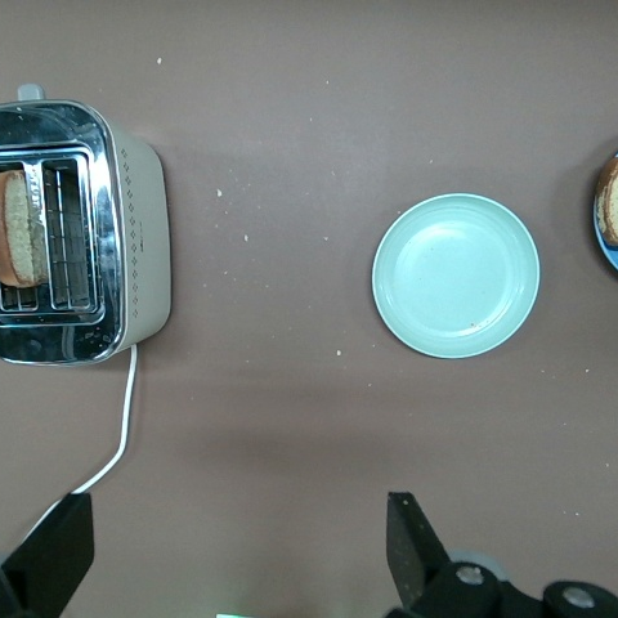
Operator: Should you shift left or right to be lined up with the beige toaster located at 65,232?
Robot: Should be left.
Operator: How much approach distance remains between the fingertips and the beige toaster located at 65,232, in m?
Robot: 0.328 m or so.
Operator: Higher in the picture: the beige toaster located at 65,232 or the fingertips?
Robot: The beige toaster located at 65,232 is higher in the picture.
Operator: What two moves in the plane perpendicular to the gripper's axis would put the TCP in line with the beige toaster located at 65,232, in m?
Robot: Go 0.192 m to the left and 0.113 m up.
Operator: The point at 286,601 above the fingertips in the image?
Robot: No.
